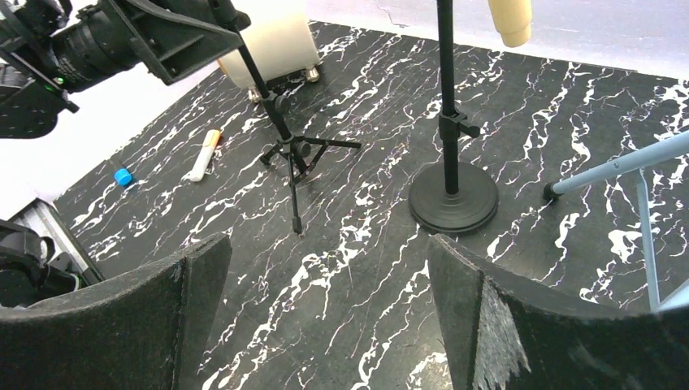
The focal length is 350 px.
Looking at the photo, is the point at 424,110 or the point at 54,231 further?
the point at 54,231

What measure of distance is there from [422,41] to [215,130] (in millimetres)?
443

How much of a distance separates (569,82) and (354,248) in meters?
0.416

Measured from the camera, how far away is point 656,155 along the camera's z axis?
9.18 inches

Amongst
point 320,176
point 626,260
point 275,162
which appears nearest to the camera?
point 626,260

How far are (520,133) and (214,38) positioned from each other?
1.356 feet

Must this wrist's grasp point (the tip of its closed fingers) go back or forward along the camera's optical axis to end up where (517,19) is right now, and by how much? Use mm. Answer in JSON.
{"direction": "forward", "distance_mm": 155}

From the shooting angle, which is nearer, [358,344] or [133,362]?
[133,362]

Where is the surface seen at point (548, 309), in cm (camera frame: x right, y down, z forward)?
(3.8, 2.1, 6.6)

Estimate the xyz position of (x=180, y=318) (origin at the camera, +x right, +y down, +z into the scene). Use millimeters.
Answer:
(-49, 36, 104)

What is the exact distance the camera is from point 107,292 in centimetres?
8.3

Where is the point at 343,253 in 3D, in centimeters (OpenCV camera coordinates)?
(-0.2, 7.2, 45.8)

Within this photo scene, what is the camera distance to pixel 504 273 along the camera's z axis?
0.098 m

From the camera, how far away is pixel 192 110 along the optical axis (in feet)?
2.529

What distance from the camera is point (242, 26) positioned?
401mm

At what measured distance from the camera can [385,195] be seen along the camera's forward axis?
0.496 m

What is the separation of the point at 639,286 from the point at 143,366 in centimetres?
43.3

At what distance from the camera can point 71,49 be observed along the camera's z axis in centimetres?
29.3

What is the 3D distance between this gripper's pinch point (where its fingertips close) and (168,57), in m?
0.273

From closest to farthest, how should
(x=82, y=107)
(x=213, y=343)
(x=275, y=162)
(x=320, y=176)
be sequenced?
(x=213, y=343) → (x=320, y=176) → (x=275, y=162) → (x=82, y=107)

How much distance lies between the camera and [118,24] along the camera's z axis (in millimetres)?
287

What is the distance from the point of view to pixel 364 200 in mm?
501

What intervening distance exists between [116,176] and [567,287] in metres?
0.753

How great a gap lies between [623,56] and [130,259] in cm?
82.0

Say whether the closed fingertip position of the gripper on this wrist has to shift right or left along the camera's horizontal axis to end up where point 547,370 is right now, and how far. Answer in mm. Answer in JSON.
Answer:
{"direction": "right", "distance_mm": 45}

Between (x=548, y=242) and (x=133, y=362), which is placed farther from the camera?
(x=548, y=242)

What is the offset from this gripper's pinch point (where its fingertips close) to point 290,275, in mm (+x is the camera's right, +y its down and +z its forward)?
(-63, 83, 309)
